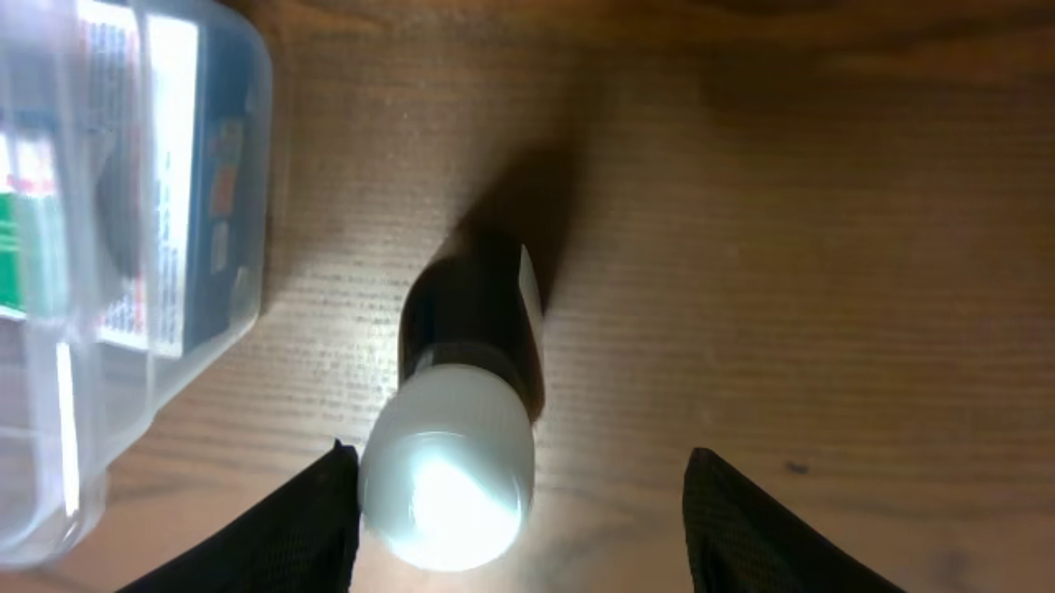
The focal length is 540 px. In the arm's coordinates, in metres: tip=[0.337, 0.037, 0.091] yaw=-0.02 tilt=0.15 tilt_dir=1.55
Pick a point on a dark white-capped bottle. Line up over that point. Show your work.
Dark white-capped bottle: at (449, 458)
Spot straight below the gripper: (521, 490)
Error right in the picture ≈ -0.011 m
Error up in the picture ≈ 0.012 m
Picture right, in the arm's axes = (cos(yaw), sin(yaw)) = (cos(-0.02), sin(-0.02)) = (1.000, -0.020)
Picture up, in the arm's axes = (-sin(yaw), cos(yaw)) = (0.020, 1.000)
Move = error right × picture right + error up × picture up = -0.011 × (1.000, -0.020) + 0.012 × (0.020, 1.000) = (-0.011, 0.012) m
New position = tip + move = (0.337, 0.037) + (-0.011, 0.012) = (0.326, 0.049) m
Length of the move = √((-0.011)² + 0.012²) = 0.016 m
Lined up before moving (within 0.02 m)? 0.016 < 0.02, so yes
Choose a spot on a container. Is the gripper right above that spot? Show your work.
Container: at (137, 79)
Spot straight below the gripper: (521, 490)
Error right in the picture ≈ -0.105 m
Error up in the picture ≈ 0.075 m
Picture right, in the arm's axes = (cos(yaw), sin(yaw)) = (cos(-0.02), sin(-0.02)) = (1.000, -0.020)
Picture up, in the arm's axes = (-sin(yaw), cos(yaw)) = (0.020, 1.000)
Move = error right × picture right + error up × picture up = -0.105 × (1.000, -0.020) + 0.075 × (0.020, 1.000) = (-0.103, 0.077) m
New position = tip + move = (0.337, 0.037) + (-0.103, 0.077) = (0.234, 0.114) m
Length of the move = √((-0.103)² + 0.077²) = 0.129 m
Lined up (within 0.02 m)? 0.129 ≥ 0.02, so no
